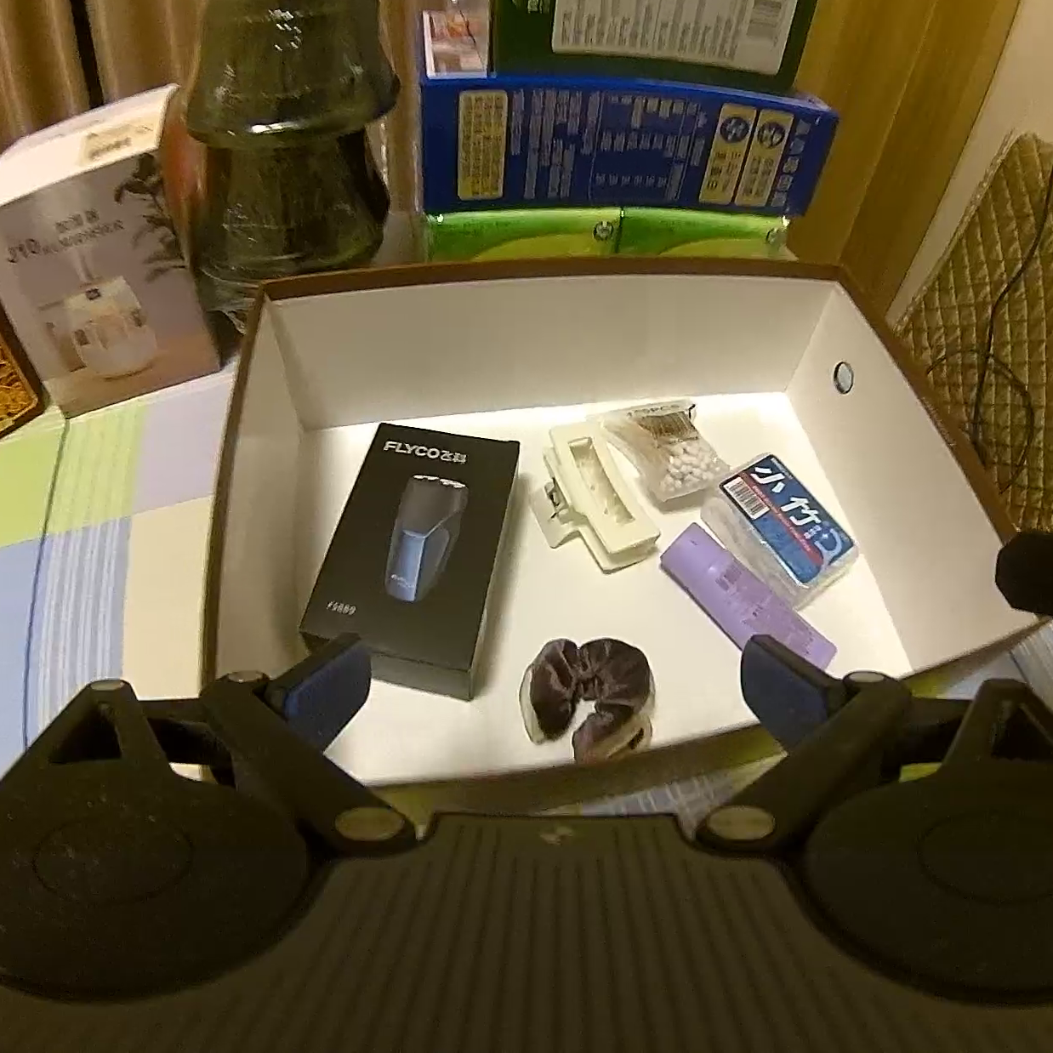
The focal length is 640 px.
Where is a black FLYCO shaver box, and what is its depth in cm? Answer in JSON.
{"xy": [417, 552], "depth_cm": 29.0}
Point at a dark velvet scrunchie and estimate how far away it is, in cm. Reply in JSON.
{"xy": [591, 697], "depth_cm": 27.5}
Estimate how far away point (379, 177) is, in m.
0.37
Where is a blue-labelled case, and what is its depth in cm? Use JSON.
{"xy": [782, 518], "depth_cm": 34.1}
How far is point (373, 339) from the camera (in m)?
0.34
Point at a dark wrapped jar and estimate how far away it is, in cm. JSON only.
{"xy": [285, 118], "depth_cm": 26.2}
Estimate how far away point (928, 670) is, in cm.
20.0
